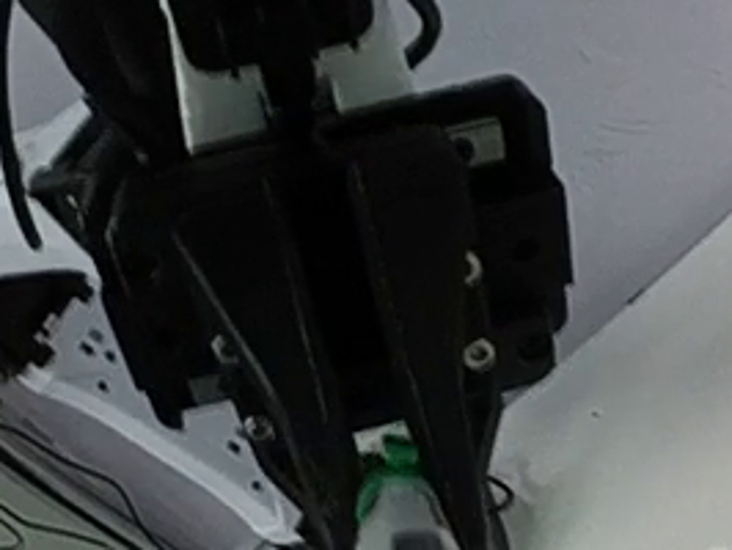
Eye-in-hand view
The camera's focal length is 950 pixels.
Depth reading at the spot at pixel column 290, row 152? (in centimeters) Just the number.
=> 19.1
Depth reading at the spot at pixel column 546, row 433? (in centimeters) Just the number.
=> 72.6
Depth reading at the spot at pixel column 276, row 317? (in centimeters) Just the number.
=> 16.8
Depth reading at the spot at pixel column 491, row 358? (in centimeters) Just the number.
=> 19.0
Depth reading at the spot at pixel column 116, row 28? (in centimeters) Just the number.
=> 24.8
